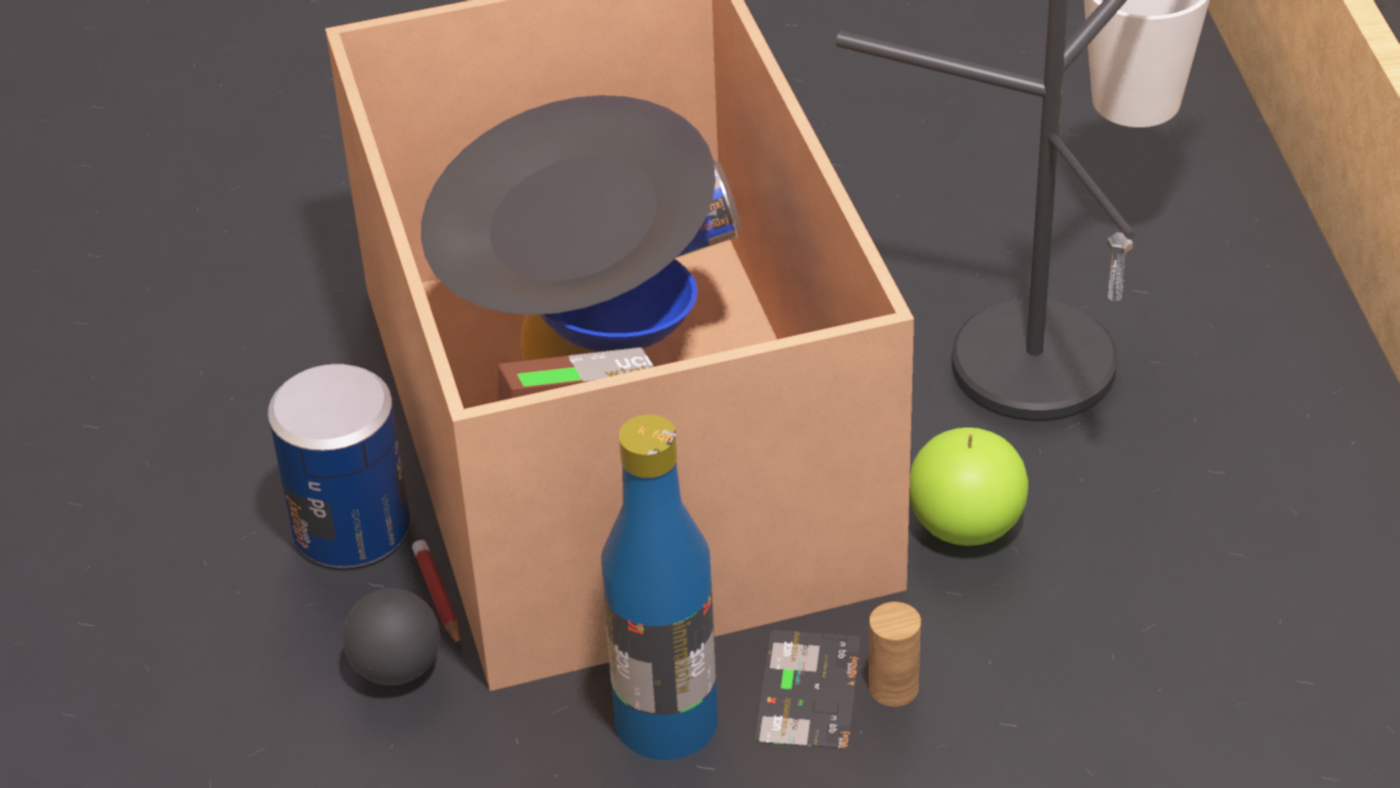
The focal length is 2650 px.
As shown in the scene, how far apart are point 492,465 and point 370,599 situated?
6.05 inches

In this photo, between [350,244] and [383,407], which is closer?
[383,407]

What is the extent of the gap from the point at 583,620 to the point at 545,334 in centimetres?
22.3

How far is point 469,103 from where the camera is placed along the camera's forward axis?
1.745 m

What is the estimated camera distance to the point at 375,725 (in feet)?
5.083

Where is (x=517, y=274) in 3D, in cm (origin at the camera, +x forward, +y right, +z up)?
(162.3, -11.2, 7.3)

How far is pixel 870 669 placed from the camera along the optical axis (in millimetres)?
1540

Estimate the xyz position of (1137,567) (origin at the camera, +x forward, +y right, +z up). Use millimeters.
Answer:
(1619, 267, -106)

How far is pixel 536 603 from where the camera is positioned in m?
1.527

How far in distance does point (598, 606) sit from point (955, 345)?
1.136 feet

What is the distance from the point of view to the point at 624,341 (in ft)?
5.210

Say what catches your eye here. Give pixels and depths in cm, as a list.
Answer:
- ball [391, 636]: 153.3 cm
- plate [568, 204]: 165.5 cm

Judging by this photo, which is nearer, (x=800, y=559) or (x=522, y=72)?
(x=800, y=559)

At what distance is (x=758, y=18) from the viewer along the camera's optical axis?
205.5cm

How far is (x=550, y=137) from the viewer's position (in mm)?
1689

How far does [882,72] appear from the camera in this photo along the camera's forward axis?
78.67 inches

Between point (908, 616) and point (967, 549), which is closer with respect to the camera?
point (908, 616)

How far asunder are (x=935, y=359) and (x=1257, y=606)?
0.289m
